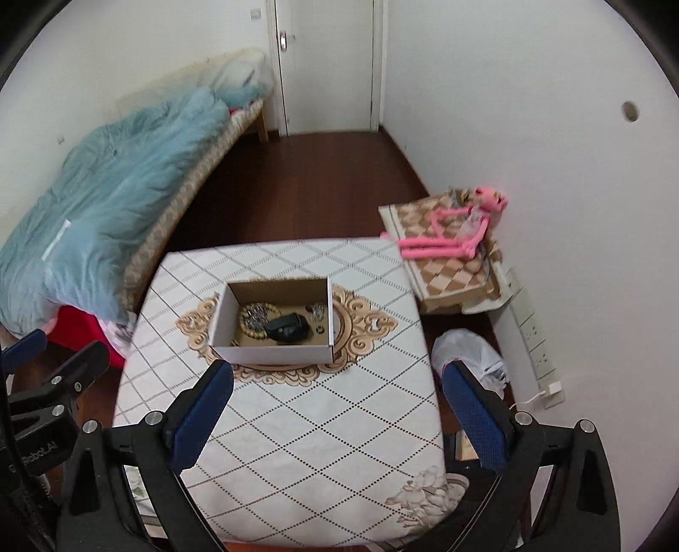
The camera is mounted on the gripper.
<question>Identify the pink plush toy and give its position relative to the camera as x, y, z in centimeters, using the axes x right, y forward, z up.</question>
<answer>(47.7, 73.0, 24.2)</answer>
